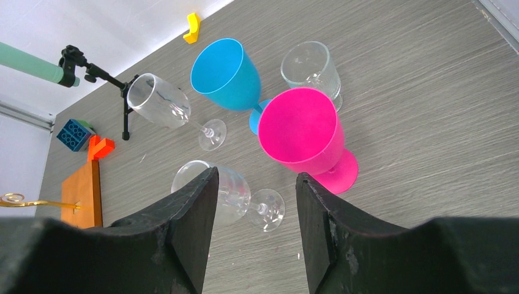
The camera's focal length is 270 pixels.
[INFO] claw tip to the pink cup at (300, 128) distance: 7.2 inches
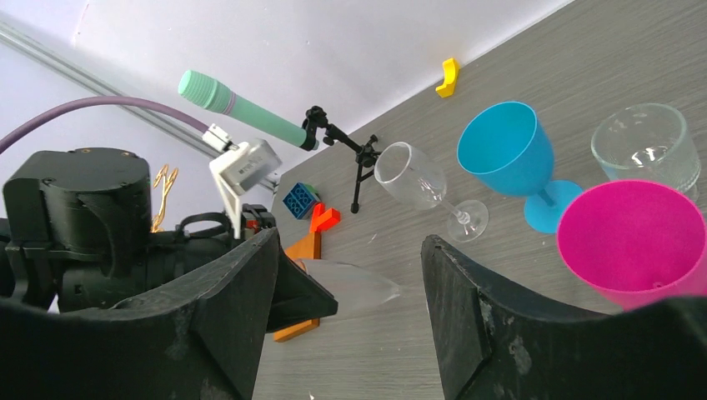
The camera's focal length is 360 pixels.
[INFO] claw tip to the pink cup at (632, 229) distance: 10.3 inches
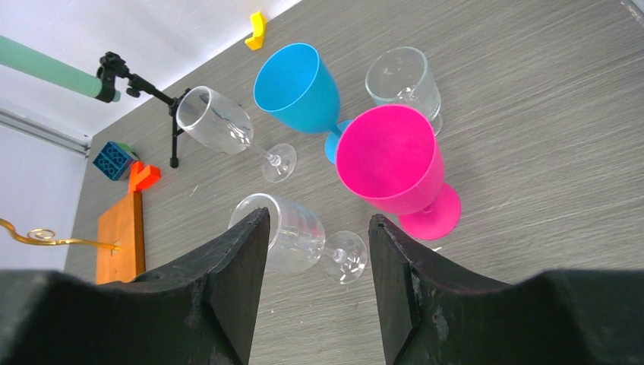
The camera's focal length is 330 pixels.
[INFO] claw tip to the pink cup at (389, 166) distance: 7.6 inches
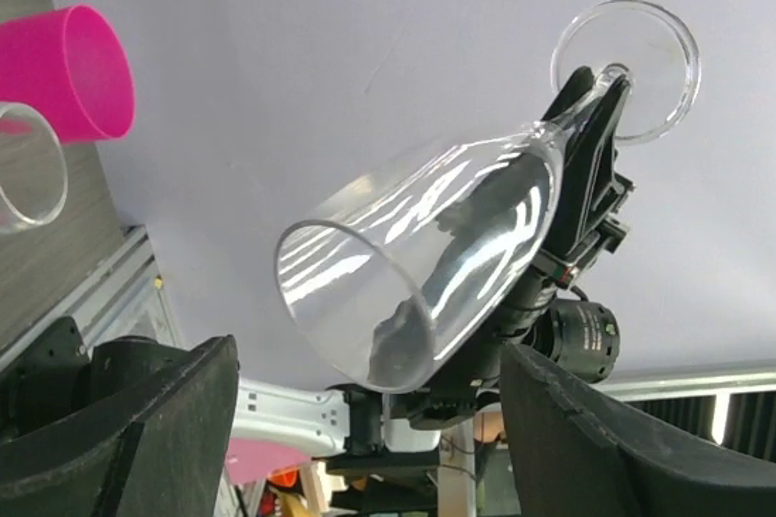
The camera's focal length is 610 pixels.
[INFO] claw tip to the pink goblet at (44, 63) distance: 12.3 inches
